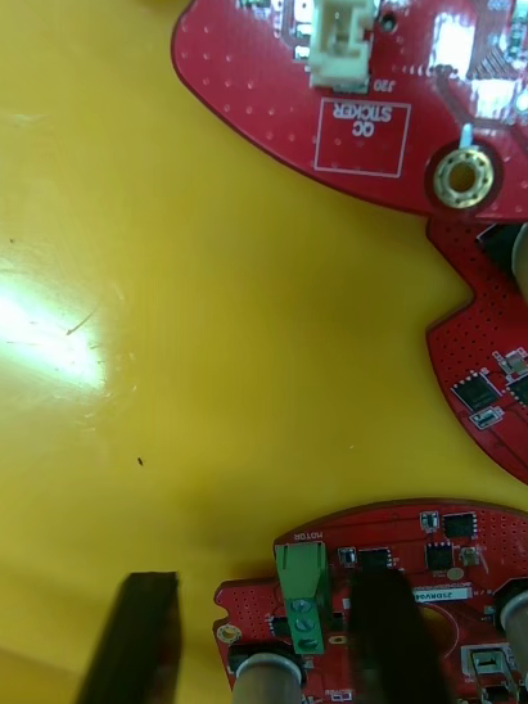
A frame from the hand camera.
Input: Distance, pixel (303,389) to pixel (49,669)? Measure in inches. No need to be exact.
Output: around 5 in
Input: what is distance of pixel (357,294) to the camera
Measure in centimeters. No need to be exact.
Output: around 8 cm
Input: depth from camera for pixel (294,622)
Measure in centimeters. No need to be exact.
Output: around 10 cm
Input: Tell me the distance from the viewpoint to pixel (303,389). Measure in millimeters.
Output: around 90 mm
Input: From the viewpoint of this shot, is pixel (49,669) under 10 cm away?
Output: no
